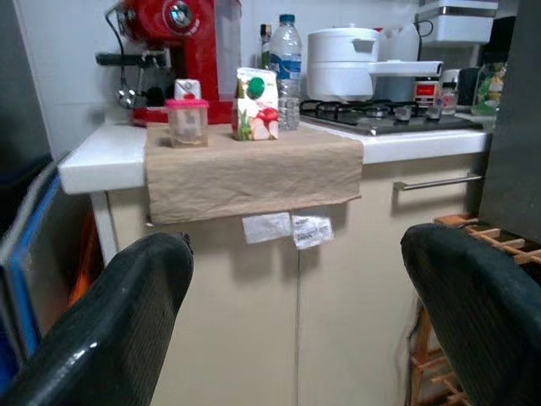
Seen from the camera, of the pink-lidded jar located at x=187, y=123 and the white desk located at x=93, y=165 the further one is the pink-lidded jar.
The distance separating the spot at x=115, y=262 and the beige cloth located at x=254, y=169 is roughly 405 mm.
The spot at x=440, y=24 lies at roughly 978 mm from the camera.
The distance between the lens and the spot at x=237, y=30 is 750 mm.
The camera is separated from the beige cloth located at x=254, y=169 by 475 mm.
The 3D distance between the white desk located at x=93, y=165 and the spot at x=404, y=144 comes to 468 mm.
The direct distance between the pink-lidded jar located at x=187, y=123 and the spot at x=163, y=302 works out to 434 mm.
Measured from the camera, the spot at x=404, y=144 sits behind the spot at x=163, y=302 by 489 mm.
